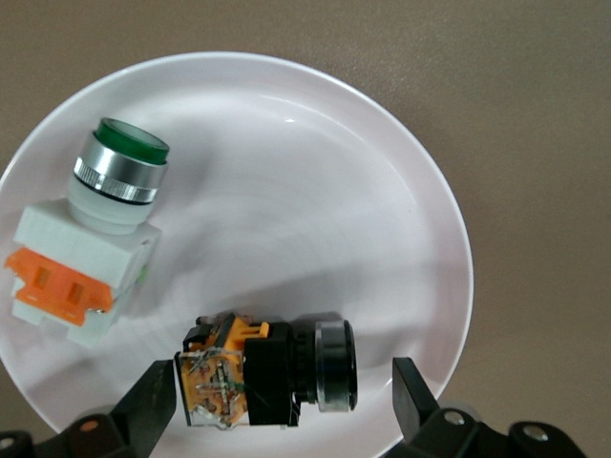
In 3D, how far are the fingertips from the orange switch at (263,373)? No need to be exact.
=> 3 cm
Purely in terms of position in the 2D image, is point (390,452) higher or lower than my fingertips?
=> lower
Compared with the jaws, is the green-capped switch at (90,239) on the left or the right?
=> left
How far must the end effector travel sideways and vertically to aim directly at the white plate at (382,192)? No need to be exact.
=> 4 cm to the right; 8 cm up
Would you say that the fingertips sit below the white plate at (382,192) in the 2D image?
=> yes
